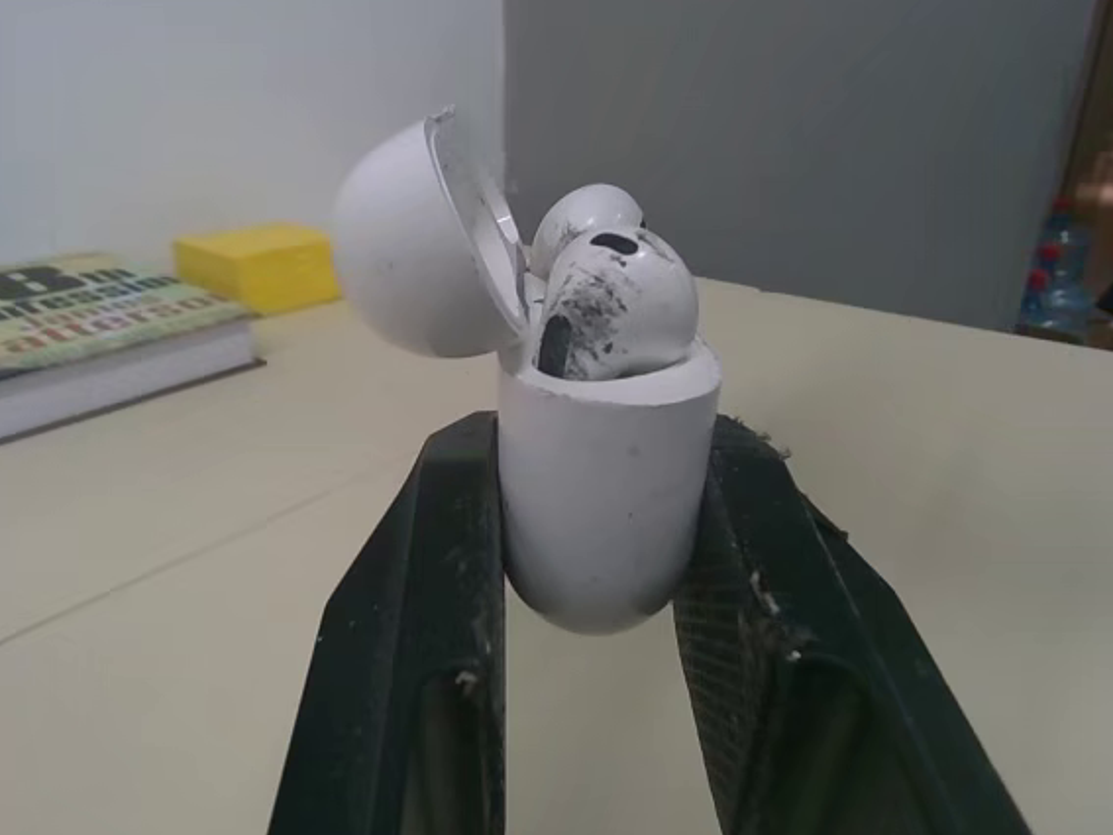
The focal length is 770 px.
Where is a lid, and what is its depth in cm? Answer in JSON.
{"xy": [424, 234], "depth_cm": 6.1}
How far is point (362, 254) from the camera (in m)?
0.064
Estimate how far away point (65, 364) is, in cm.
38.7
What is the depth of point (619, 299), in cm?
6.6
